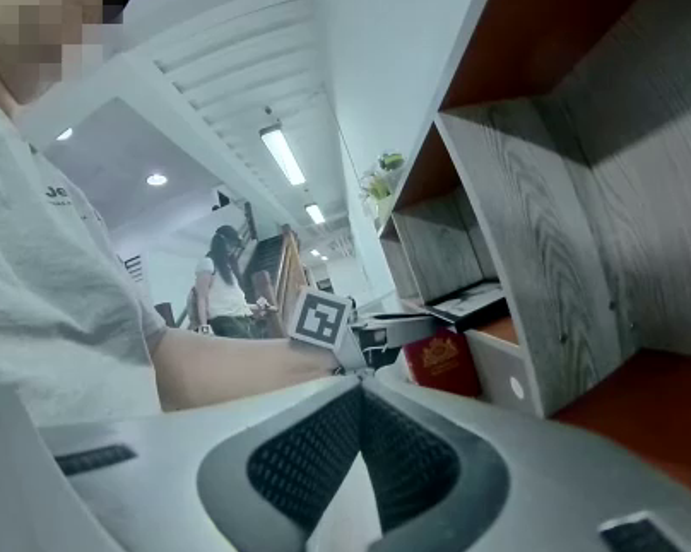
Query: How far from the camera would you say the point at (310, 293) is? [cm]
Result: Approx. 31.3 cm
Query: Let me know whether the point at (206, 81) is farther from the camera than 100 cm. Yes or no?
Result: Yes
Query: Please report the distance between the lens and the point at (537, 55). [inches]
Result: Approx. 4.6 in
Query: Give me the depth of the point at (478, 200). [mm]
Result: Approx. 169 mm
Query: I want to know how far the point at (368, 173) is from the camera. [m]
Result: Approx. 0.720 m
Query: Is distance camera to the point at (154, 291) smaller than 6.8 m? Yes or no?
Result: Yes
